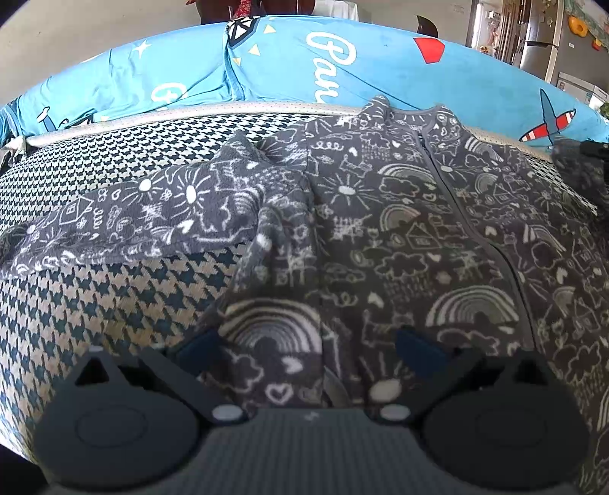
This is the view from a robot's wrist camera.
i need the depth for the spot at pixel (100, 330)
6.1 inches
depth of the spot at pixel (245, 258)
6.5 inches
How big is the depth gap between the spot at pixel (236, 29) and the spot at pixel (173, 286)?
6.3 inches
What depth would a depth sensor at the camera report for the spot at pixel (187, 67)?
14.9 inches
